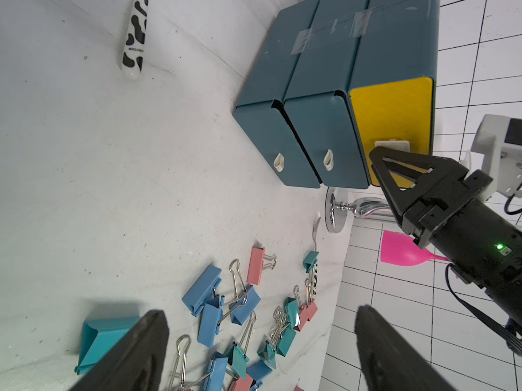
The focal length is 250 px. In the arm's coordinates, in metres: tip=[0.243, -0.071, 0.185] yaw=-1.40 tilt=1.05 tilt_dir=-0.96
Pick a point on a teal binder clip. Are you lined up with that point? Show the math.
Teal binder clip: at (102, 333)
Spot straight below the gripper: (64, 239)
Error right in the picture ≈ 0.011 m
Error up in the picture ≈ -0.070 m
Picture right, in the arm's axes = (cos(yaw), sin(yaw)) = (cos(-1.40), sin(-1.40)) = (0.170, -0.985)
Picture up, in the arm's axes = (-sin(yaw), cos(yaw)) = (0.985, 0.170)
Move = error right × picture right + error up × picture up = 0.011 × (0.170, -0.985) + (-0.070) × (0.985, 0.170) = (-0.067, -0.023) m
New position = tip + move = (0.243, -0.071) + (-0.067, -0.023) = (0.176, -0.094) m
Length of the move = √((-0.067)² + (-0.023)²) = 0.071 m
Lined up (within 0.02 m)? 0.071 ≥ 0.02, so no
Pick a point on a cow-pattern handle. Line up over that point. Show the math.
Cow-pattern handle: at (133, 51)
Spot straight below the gripper: (64, 239)
Error right in the picture ≈ 0.052 m
Error up in the picture ≈ 0.142 m
Picture right, in the arm's axes = (cos(yaw), sin(yaw)) = (cos(-1.40), sin(-1.40)) = (0.170, -0.985)
Picture up, in the arm's axes = (-sin(yaw), cos(yaw)) = (0.985, 0.170)
Move = error right × picture right + error up × picture up = 0.052 × (0.170, -0.985) + 0.142 × (0.985, 0.170) = (0.149, -0.027) m
New position = tip + move = (0.243, -0.071) + (0.149, -0.027) = (0.392, -0.098) m
Length of the move = √(0.149² + (-0.027)²) = 0.151 m
Lined up already (within 0.02 m)? 0.151 ≥ 0.02, so no
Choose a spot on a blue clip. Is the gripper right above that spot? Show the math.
Blue clip: at (199, 293)
Spot straight below the gripper: (64, 239)
Error right in the picture ≈ 0.119 m
Error up in the picture ≈ -0.089 m
Picture right, in the arm's axes = (cos(yaw), sin(yaw)) = (cos(-1.40), sin(-1.40)) = (0.170, -0.985)
Picture up, in the arm's axes = (-sin(yaw), cos(yaw)) = (0.985, 0.170)
Move = error right × picture right + error up × picture up = 0.119 × (0.170, -0.985) + (-0.089) × (0.985, 0.170) = (-0.067, -0.132) m
New position = tip + move = (0.243, -0.071) + (-0.067, -0.132) = (0.176, -0.203) m
Length of the move = √((-0.067)² + (-0.132)²) = 0.148 m
Lined up (within 0.02 m)? 0.148 ≥ 0.02, so no
